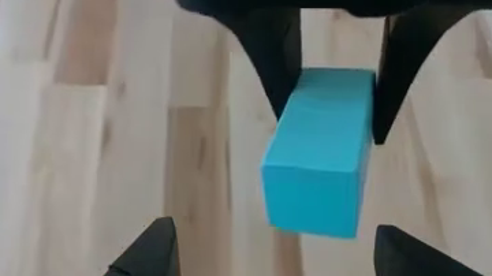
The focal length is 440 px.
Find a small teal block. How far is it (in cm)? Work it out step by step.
Position in the image: (313, 168)
Edges: (271, 141), (368, 156)
Size in the image = sqrt((368 - 271)**2 + (156 - 141)**2) = 98 px
Actual size ~ 3.3 cm
Depth = focal length * actual size / size in the image = 440 * 3.3 / 98 = 14.8 cm
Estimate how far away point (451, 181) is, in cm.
31.3
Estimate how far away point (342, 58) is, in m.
0.349
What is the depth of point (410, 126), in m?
0.328
